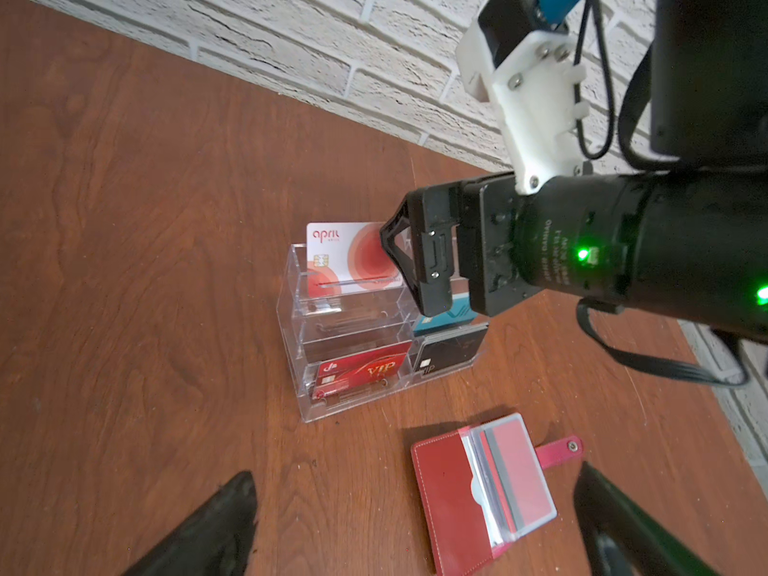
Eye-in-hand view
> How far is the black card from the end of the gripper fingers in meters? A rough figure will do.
About 0.23m
